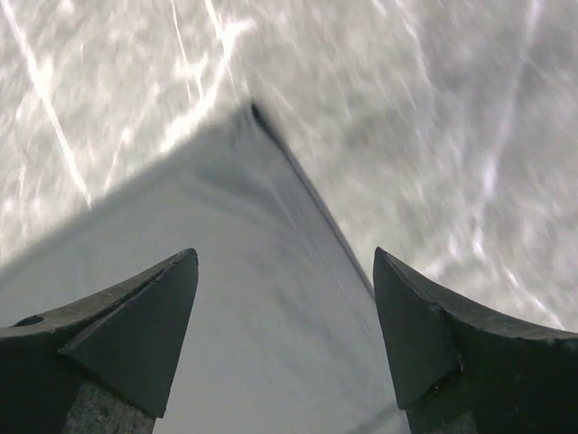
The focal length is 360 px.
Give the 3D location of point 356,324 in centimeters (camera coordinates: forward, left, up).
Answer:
(24.4, -4.2, -7.5)

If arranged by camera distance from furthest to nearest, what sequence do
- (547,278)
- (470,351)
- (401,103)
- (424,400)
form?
(547,278)
(401,103)
(424,400)
(470,351)

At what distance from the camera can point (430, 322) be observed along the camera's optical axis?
8.4cm

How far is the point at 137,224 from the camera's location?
0.773 feet

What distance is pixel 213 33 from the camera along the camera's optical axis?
0.204 m

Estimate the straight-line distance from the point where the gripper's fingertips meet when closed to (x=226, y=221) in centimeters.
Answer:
9.3

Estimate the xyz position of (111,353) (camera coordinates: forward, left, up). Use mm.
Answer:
(81, 42, -32)

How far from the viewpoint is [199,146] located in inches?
8.67

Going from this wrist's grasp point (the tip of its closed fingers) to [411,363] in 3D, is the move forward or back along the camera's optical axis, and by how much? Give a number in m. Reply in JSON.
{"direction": "back", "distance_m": 0.051}

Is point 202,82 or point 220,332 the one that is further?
point 220,332

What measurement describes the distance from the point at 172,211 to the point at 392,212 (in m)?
0.142

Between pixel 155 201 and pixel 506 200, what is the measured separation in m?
0.221

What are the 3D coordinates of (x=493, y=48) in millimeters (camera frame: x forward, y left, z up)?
(197, -111, 94)

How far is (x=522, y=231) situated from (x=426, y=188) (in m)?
0.067

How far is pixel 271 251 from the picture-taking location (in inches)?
9.24

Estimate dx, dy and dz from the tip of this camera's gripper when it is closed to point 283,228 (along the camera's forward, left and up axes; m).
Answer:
(0.081, 0.003, 0.010)

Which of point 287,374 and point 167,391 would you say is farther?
point 287,374

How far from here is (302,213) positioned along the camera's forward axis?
0.227 metres

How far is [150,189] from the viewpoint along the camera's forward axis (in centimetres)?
22.9

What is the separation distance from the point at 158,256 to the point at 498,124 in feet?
0.755

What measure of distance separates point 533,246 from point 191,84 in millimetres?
235

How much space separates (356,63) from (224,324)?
19.0 cm

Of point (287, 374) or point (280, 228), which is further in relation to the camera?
point (287, 374)

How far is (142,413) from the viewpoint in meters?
0.097

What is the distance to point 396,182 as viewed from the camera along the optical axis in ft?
0.718

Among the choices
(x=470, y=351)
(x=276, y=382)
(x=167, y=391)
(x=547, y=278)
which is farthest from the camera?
(x=276, y=382)

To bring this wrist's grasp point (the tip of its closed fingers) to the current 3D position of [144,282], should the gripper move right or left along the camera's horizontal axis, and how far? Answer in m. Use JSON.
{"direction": "left", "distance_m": 0.039}
